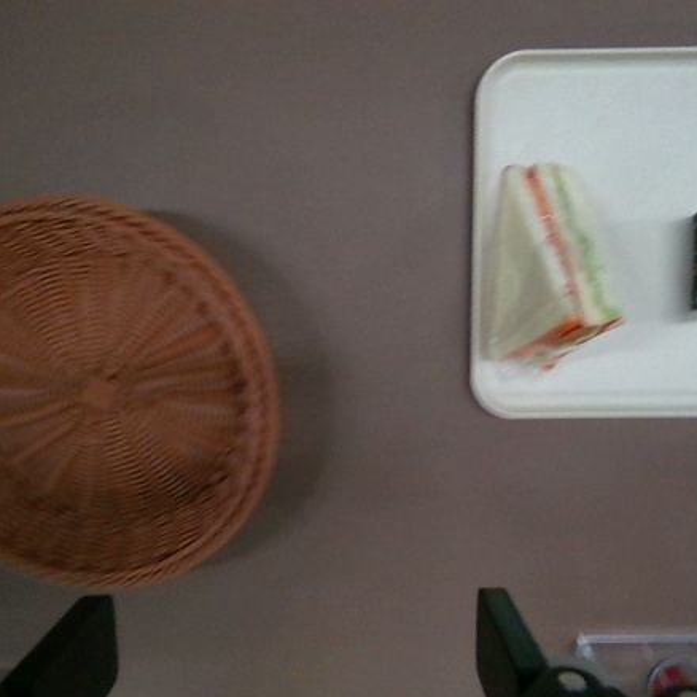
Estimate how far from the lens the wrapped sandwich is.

43.6cm.

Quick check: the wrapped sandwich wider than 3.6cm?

Yes.

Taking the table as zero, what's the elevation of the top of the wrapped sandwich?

5.6cm.

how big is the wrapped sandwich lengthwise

14.7cm.

